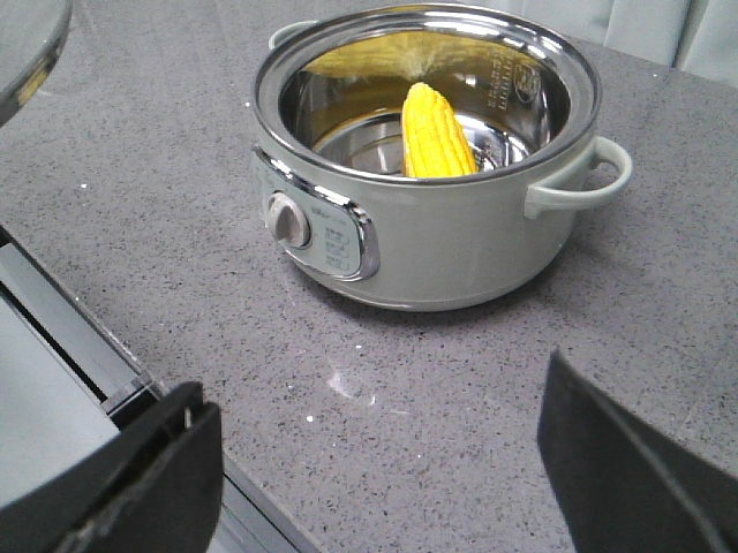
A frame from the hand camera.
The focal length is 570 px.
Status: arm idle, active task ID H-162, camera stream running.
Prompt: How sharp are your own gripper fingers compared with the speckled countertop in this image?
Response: The gripper fingers look blurry, while the countertop is in fairly clear focus.

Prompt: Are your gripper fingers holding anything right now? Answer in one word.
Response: No

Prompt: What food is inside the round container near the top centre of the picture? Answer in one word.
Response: Corn

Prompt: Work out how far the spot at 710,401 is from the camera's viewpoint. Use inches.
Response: about 14.5in

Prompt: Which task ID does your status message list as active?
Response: Task ID H-162

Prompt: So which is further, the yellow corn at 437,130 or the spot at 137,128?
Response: the spot at 137,128

